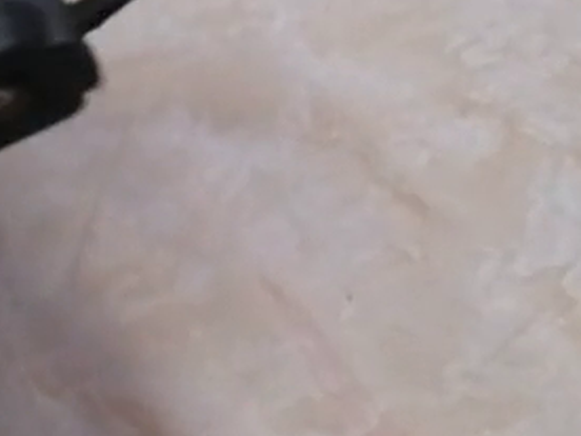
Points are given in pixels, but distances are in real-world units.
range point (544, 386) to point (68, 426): 15.0 centimetres
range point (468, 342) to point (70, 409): 12.9 centimetres
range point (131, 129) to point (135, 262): 6.9 centimetres
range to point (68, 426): 33.1 centimetres
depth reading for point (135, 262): 37.5 centimetres
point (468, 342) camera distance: 34.8 centimetres
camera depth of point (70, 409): 33.5 centimetres
